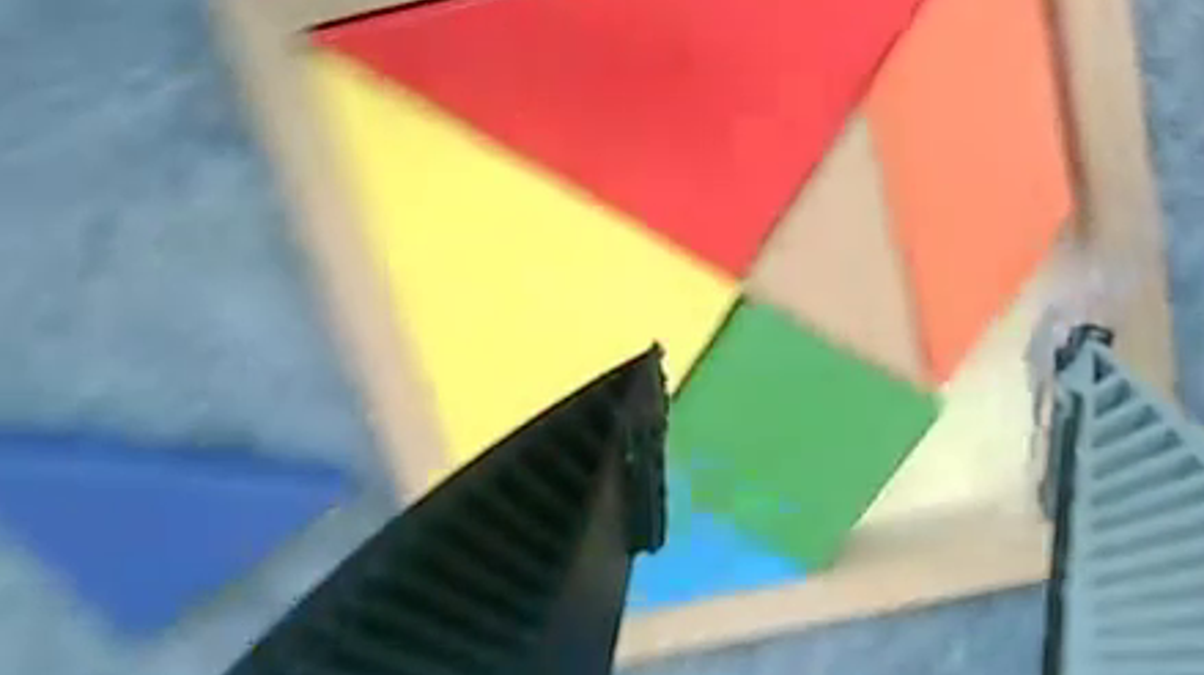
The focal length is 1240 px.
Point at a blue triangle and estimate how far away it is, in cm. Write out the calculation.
Location: (119, 508)
Endpoints: (124, 633), (141, 434)
Size in the image = sqrt((141 - 124)^2 + (633 - 434)^2) = 200 px
Real size ≈ 3.3 cm
Distance = focal length * real size / size in the image = 1240 * 3.3 / 200 = 20.5 cm
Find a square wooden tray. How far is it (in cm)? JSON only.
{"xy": [1084, 69], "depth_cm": 17.2}
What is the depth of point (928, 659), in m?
0.213
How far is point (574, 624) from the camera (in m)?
0.101
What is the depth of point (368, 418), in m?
0.198
